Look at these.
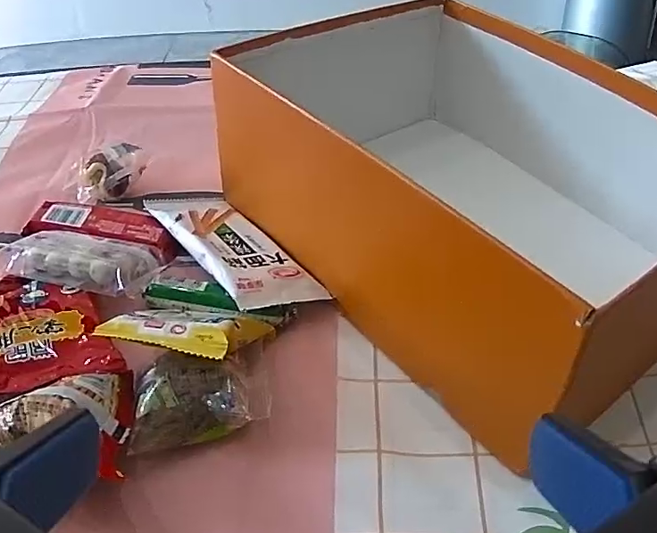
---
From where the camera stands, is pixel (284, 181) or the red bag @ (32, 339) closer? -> The red bag @ (32, 339)
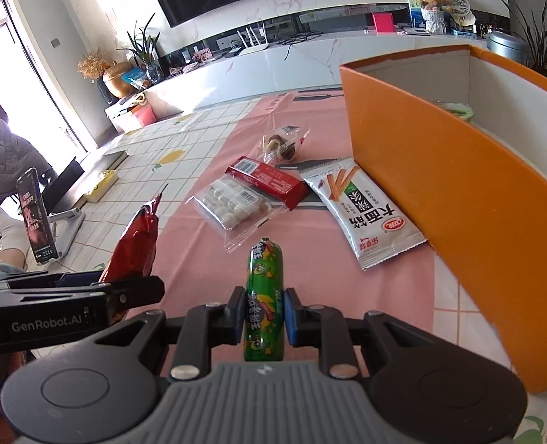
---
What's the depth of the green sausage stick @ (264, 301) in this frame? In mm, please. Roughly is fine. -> 127 millimetres
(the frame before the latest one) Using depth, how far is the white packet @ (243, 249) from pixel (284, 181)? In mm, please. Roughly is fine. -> 52 millimetres
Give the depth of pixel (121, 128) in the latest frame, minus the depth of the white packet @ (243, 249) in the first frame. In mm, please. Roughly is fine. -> 1878 millimetres
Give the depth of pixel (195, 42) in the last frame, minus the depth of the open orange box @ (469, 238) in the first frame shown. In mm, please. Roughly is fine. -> 1471 millimetres
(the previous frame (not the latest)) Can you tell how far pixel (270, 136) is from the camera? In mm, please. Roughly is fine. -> 390 millimetres
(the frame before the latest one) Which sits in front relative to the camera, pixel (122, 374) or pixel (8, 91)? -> Pixel (122, 374)
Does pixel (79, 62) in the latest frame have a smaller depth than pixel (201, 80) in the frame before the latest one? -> No
